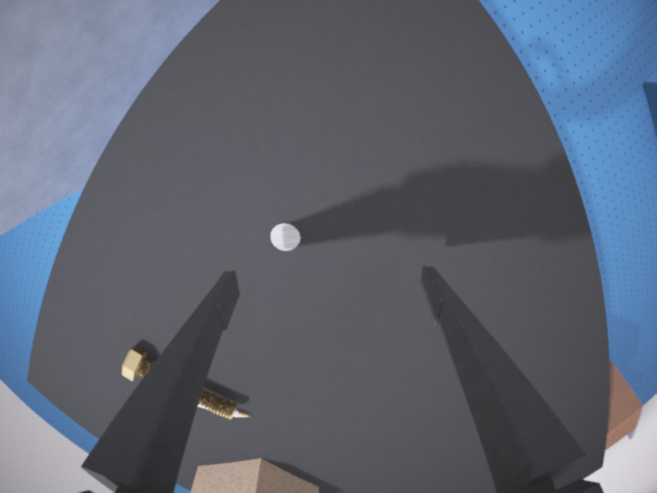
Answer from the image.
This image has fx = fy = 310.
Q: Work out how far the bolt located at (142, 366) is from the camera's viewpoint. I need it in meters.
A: about 0.237 meters
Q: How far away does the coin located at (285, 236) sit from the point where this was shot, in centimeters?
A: about 19.3 centimeters
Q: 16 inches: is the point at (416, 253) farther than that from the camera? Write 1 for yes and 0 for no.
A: 0
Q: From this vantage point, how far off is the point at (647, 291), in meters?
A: about 1.149 meters
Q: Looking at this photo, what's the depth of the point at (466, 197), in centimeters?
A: about 18.0 centimeters
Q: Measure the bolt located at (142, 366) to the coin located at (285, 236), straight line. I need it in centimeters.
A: about 19.6 centimeters
